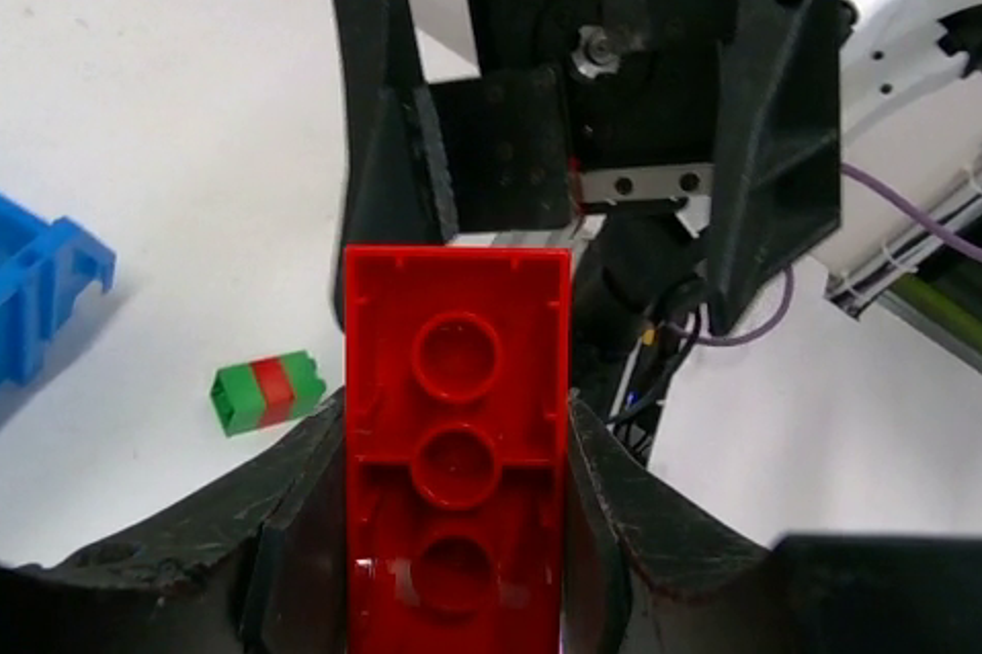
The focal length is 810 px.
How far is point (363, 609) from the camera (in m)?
0.12
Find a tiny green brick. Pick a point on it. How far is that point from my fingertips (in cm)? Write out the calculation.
Where the fingertips would meet: at (461, 411), depth ≈ 14.9 cm
Tiny green brick: at (236, 394), depth ≈ 47.2 cm
Ahead = object depth − fingertip depth = 47.2 − 14.9 = 32.3 cm
Right of the fingertips ≈ -14.5 cm
Down from the fingertips ≈ 2.7 cm
Distance = √(ahead² + right² + down²) = √(32.3² + (-14.5)² + 2.7²) = 35.5 cm
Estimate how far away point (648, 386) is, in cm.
66.0
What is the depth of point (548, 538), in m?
0.12
